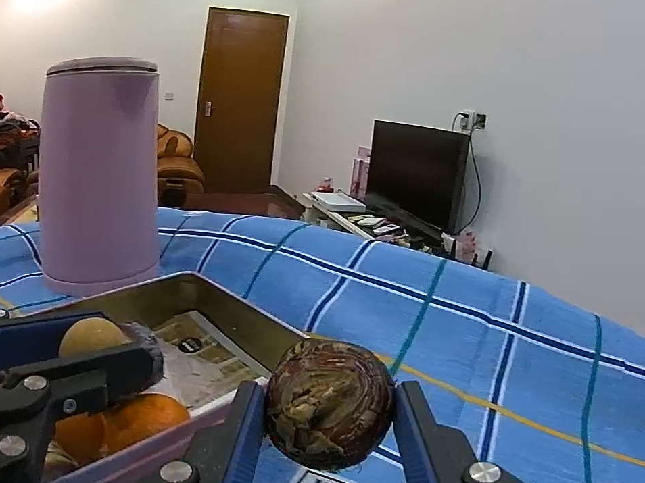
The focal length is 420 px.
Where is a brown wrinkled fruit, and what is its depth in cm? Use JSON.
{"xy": [328, 406], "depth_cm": 10.9}
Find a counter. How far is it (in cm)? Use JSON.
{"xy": [557, 361], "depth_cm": 29.0}
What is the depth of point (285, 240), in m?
0.41
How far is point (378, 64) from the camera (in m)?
2.38
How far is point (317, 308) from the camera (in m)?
0.34
